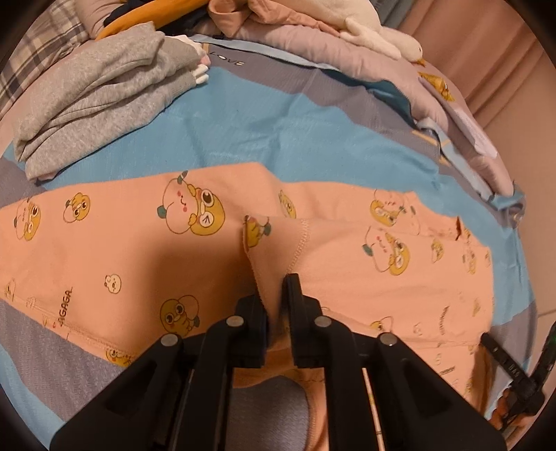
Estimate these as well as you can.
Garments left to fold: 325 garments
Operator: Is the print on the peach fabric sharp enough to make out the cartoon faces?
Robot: Yes, fairly clear
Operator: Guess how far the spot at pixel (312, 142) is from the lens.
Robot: 19.1 cm
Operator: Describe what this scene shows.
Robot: A peach garment printed with yellow cartoon characters is spread across a blue-and-grey sheet, with a dark two-fingered gripper reaching over it. A folded grey cloth lies at the upper left, and pink and orange soft items are along the top. Part of a second dark gripper shows at the lower right.
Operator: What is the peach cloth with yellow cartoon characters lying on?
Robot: A blue-and-grey striped sheet
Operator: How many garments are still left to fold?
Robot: 325 garments
